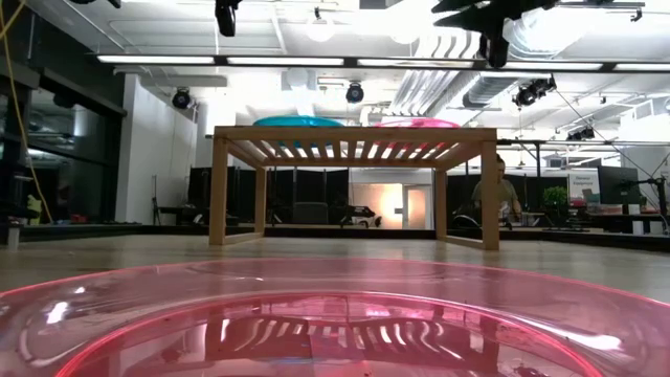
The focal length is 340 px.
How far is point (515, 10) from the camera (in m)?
0.431
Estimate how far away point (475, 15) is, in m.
0.449
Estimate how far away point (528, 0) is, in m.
0.424
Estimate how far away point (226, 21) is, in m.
0.465
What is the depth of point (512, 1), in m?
0.440
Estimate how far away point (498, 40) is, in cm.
48.2
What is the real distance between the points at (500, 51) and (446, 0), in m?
0.103
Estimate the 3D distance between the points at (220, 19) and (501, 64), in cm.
39.4
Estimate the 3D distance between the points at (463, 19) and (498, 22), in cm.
5.6
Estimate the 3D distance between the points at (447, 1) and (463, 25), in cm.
3.7
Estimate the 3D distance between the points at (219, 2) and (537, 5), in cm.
41.1
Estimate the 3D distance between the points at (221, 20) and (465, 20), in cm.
32.3
